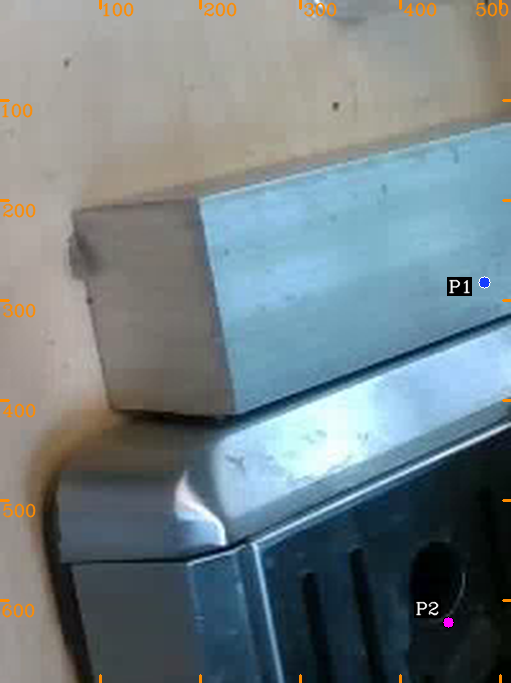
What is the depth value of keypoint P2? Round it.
It's 15 inches away.
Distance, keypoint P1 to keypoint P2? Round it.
Somewhere around 3 inches.
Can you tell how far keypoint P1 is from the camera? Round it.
It's 16 inches away.
